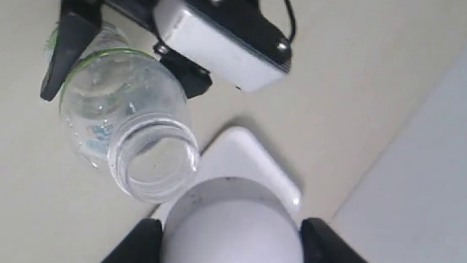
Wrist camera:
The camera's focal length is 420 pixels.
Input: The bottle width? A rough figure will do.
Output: ~6 cm
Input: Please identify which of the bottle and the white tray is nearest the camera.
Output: the bottle
